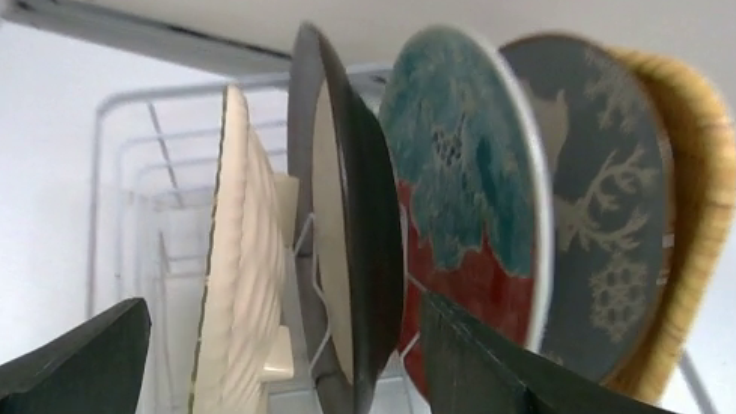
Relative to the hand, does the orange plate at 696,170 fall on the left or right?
Right
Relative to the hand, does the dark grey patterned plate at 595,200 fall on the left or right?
Right
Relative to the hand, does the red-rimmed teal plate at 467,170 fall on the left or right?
Right
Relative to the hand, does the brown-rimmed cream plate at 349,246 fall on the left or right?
Right
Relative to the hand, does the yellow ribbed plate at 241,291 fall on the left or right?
Left
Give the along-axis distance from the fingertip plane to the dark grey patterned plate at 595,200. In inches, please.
4.6 inches
